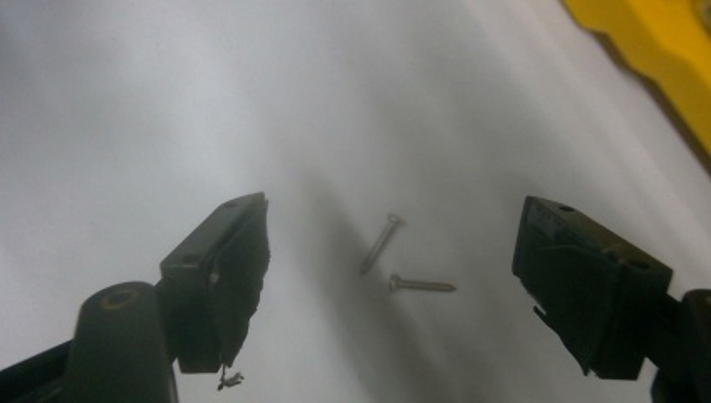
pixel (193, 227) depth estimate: 13.8 centimetres
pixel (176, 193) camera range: 14.0 centimetres
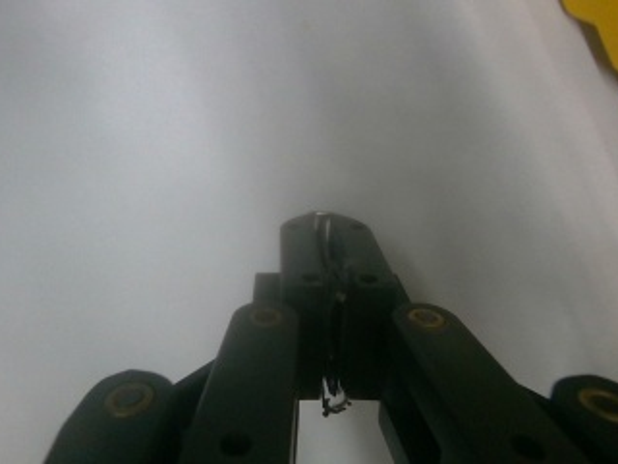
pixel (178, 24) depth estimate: 14.6 centimetres
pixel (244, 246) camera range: 14.8 centimetres
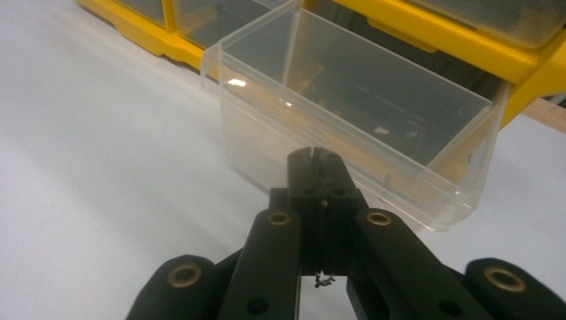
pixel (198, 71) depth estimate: 27.2 centimetres
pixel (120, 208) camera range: 18.3 centimetres
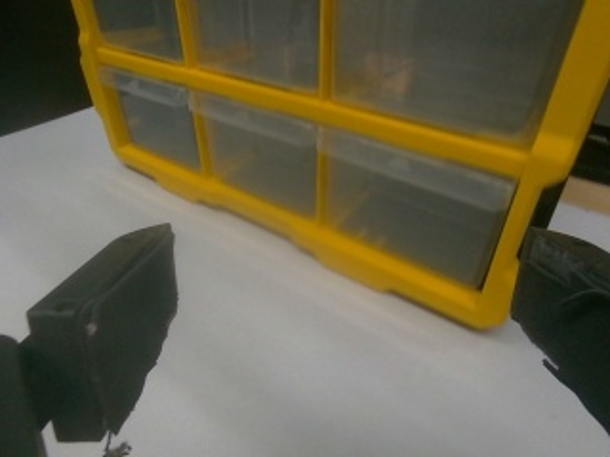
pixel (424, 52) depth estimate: 20.4 centimetres
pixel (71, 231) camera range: 34.9 centimetres
